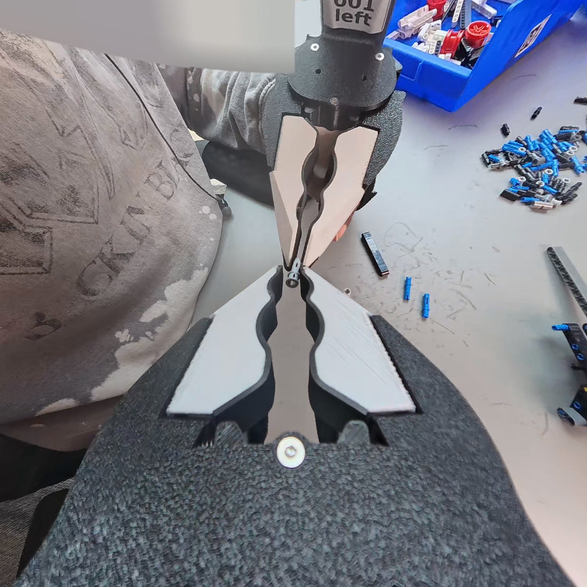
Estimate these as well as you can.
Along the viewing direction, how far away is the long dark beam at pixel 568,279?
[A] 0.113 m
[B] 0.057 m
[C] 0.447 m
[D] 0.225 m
D
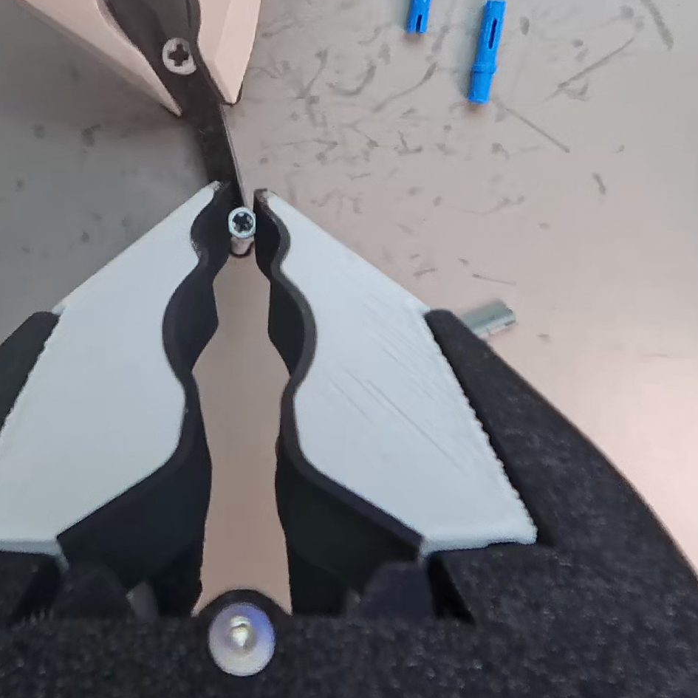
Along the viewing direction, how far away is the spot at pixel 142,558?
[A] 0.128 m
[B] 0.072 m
B
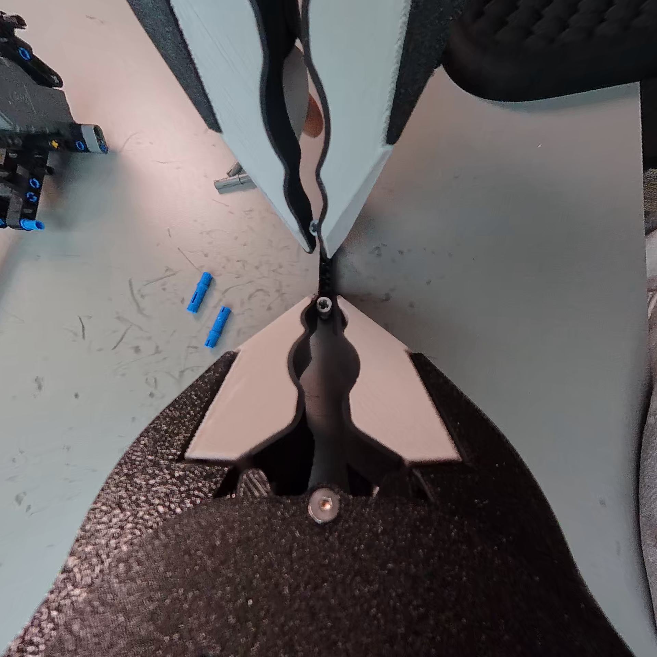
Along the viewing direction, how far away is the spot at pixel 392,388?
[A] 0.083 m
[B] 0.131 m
A
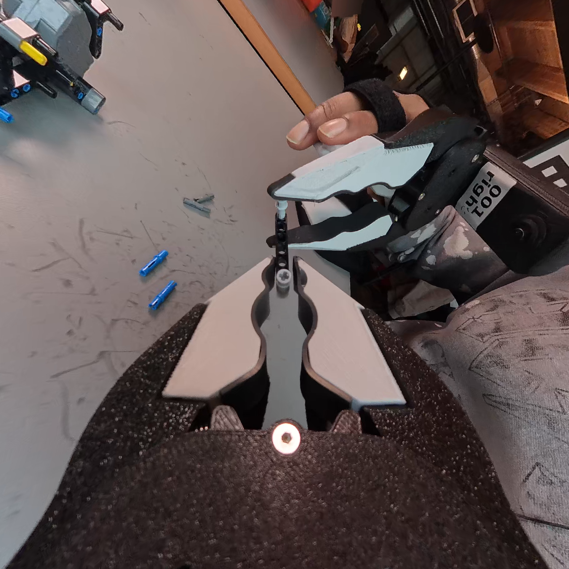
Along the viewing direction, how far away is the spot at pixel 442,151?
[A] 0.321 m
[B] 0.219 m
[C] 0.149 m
C
